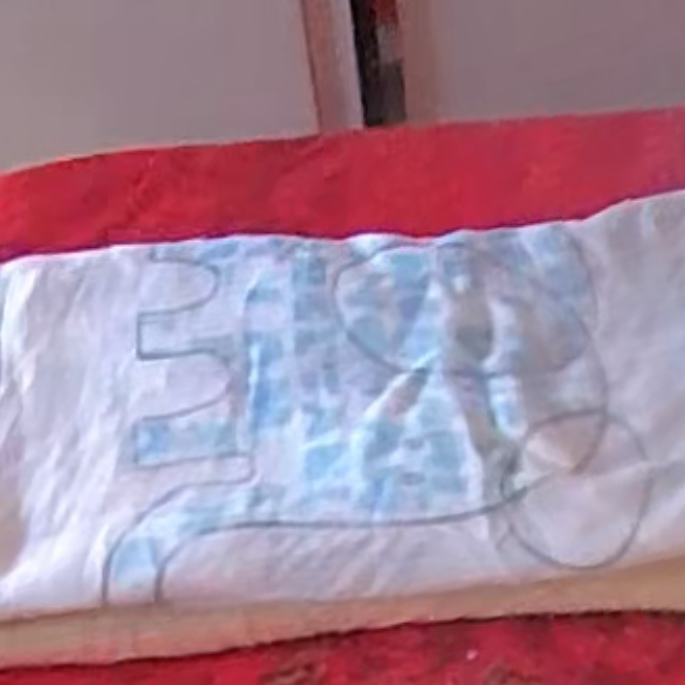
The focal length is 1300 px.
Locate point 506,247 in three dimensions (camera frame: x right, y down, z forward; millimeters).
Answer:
(86, -50, 678)

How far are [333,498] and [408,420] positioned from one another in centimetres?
5.3

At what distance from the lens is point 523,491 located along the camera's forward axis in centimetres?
55.6

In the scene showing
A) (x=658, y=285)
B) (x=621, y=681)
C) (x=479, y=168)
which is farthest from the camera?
(x=479, y=168)

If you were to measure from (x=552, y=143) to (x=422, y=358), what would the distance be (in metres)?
0.255

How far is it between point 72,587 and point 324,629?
0.361ft

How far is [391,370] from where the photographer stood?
24.64 inches

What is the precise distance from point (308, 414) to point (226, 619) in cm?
10.2

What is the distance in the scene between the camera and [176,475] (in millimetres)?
606

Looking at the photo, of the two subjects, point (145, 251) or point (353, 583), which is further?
point (145, 251)

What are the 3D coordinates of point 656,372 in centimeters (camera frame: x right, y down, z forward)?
(14.9, 1.4, 61.2)

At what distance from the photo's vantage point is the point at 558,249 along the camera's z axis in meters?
0.675

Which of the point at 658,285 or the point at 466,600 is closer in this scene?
the point at 466,600

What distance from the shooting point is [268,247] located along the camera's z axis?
0.701 m

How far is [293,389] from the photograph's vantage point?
63.1cm

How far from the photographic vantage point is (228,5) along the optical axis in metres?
1.264

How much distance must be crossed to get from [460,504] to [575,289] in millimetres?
157

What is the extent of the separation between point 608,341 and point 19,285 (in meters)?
0.318

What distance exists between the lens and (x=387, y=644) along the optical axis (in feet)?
1.898

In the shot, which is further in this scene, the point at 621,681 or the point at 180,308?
the point at 180,308

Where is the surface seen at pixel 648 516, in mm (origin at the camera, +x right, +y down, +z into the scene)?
(128, 72, 540)

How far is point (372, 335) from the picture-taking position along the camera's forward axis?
64.0 centimetres

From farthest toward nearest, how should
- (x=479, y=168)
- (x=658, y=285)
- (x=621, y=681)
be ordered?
1. (x=479, y=168)
2. (x=658, y=285)
3. (x=621, y=681)
